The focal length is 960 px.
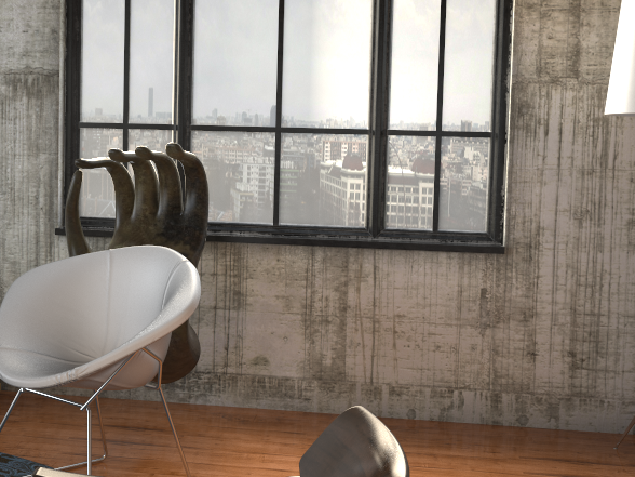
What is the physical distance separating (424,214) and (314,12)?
1.28 metres

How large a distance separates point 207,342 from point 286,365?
0.46 meters

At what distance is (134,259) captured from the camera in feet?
14.0

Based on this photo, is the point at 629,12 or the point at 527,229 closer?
the point at 629,12

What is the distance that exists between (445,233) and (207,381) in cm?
157

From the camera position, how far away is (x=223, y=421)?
5.16 metres

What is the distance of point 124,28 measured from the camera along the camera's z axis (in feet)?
17.7

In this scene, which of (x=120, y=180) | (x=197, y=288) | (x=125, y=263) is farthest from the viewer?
(x=120, y=180)

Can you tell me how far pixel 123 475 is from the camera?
4.30 metres

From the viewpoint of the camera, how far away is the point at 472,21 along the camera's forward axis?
5205mm

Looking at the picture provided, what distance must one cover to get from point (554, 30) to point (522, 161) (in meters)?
0.70

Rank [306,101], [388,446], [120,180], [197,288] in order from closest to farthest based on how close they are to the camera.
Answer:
[388,446] < [197,288] < [120,180] < [306,101]

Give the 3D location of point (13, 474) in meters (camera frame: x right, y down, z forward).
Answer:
(-1.36, 1.05, 4.24)

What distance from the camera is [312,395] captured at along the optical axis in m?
5.40

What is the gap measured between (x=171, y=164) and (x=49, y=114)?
1.02 metres

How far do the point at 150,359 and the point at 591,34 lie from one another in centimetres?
287

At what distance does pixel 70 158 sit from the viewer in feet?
17.9

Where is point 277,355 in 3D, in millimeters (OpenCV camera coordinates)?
(-229, 653, 5394)

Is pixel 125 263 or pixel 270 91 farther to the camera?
pixel 270 91

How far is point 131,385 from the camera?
3904 millimetres

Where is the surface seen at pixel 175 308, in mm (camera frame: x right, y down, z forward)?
(-550, 272, 3693)

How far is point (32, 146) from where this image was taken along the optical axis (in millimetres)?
5409
